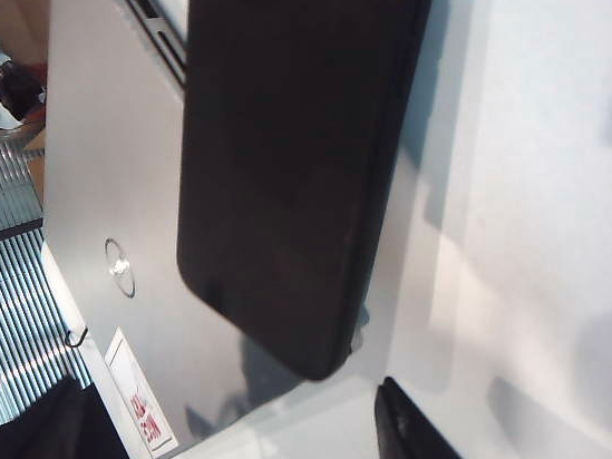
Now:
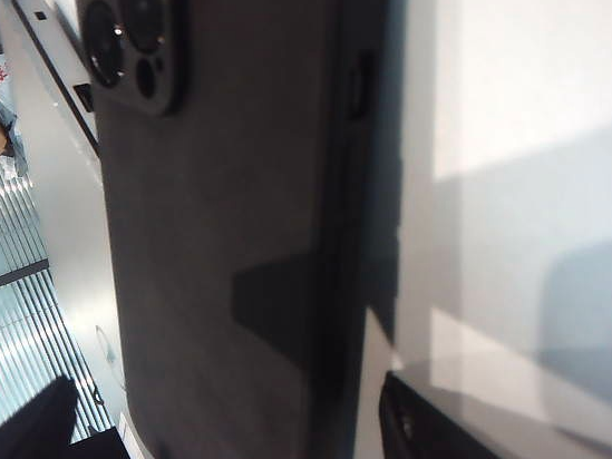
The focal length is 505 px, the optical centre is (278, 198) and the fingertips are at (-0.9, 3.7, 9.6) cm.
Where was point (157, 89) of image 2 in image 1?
out of view
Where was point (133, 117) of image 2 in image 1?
out of view
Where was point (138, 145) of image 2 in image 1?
[235, 13]
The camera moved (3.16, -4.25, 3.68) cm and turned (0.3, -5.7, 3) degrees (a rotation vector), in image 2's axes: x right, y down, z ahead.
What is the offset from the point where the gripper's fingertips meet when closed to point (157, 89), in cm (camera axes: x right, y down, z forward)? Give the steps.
Match in image 1: out of view, so can't triangulate
Estimated depth ≈ 10.0 cm
Right of the camera = (x - centre x) * depth / focal length = (157 - 278) * 10.0 / 505 = -2.4 cm
Down from the camera = (y - centre y) * depth / focal length = (89 - 198) * 10.0 / 505 = -2.2 cm
From the fingertips = (right, down, depth) - fingertips = (-2.4, -2.2, 10.0) - (-0.9, 3.7, 9.6) = (-1.5, -5.9, 0.4) cm
Between the fingers? no
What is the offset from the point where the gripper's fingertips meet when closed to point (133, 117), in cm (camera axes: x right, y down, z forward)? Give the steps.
Match in image 1: out of view, so can't triangulate
Estimated depth ≈ 11.5 cm
Right of the camera = (x - centre x) * depth / focal length = (133 - 278) * 11.5 / 505 = -3.3 cm
Down from the camera = (y - centre y) * depth / focal length = (117 - 198) * 11.5 / 505 = -1.8 cm
From the fingertips = (right, down, depth) - fingertips = (-3.3, -1.8, 11.5) - (-0.9, 3.7, 9.6) = (-2.4, -5.5, 1.9) cm
Between the fingers? no
